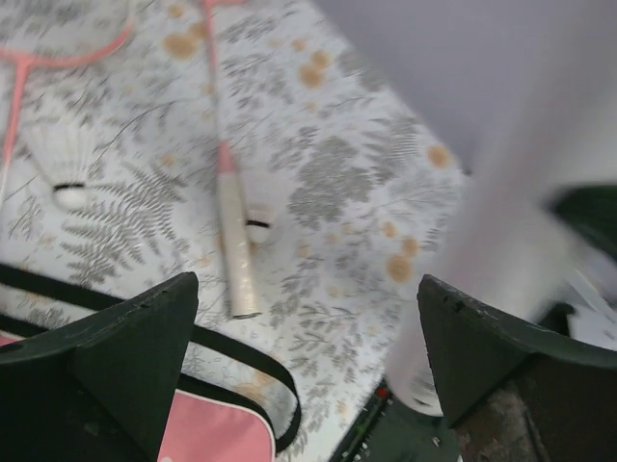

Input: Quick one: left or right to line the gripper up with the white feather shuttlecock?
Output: left
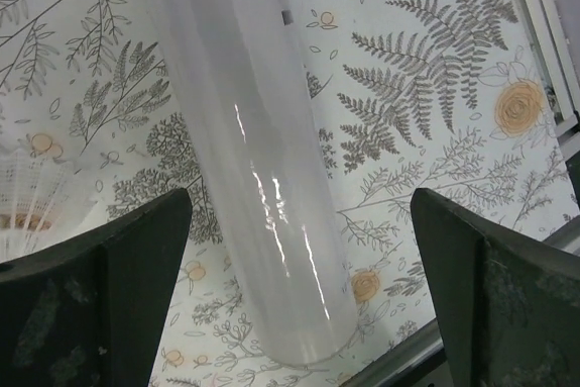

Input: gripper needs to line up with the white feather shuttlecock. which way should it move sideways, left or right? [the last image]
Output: left
